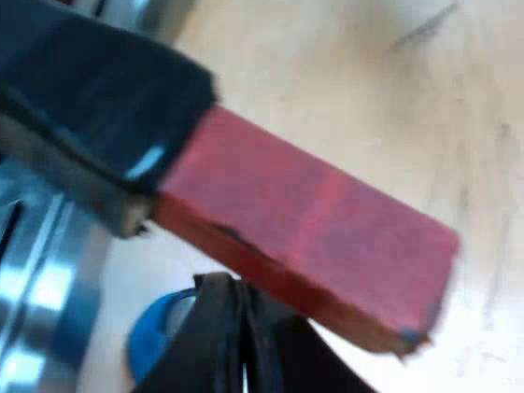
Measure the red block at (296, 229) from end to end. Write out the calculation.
Physical size ≈ 4.4 cm
Edge pixels: (174, 165), (439, 305)
Size in the image = √((439 − 174)² + (305 − 165)²) = 300 px
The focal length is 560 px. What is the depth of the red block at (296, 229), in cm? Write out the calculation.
Distance from the camera = focal length × physical size ÷ size in the image = 560 × 4.4 ÷ 300 = 8.2 cm
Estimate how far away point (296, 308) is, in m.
0.09
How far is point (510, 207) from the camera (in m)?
0.32
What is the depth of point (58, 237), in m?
0.22
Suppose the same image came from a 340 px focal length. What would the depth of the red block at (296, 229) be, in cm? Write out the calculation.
Distance from the camera = focal length × physical size ÷ size in the image = 340 × 4.4 ÷ 300 = 5.0 cm
